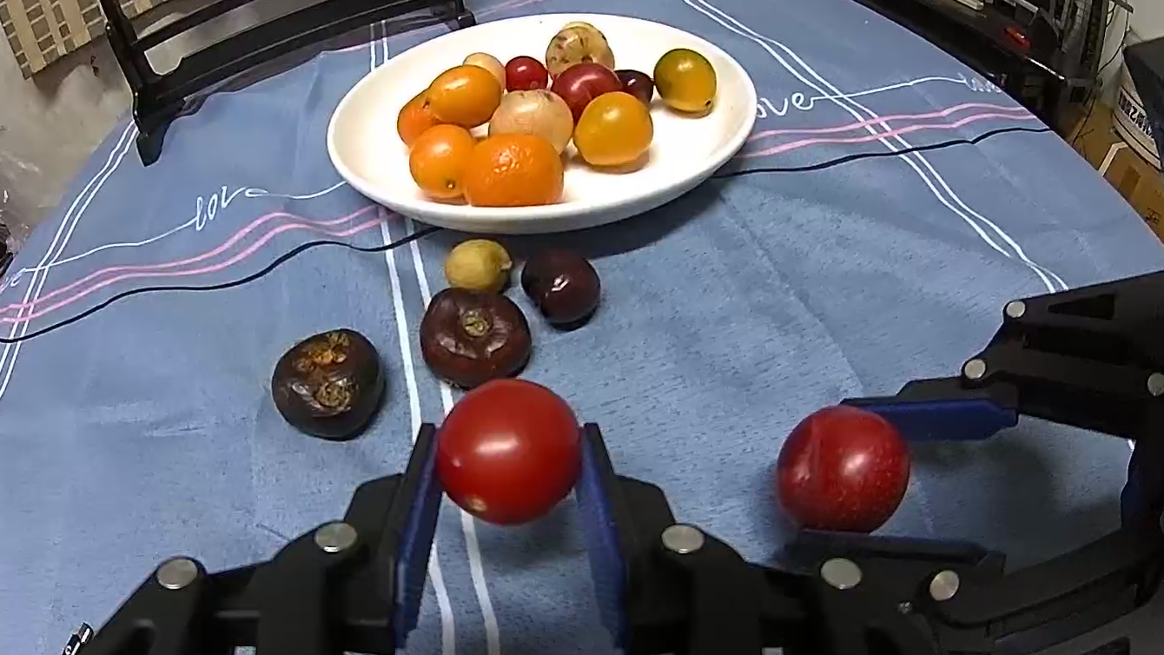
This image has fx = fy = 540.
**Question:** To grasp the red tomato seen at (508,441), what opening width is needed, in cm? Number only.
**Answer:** 3.0

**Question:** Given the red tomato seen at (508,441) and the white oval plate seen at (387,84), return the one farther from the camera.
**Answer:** white oval plate

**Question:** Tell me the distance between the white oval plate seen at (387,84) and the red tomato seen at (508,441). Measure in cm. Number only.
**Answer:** 31.5

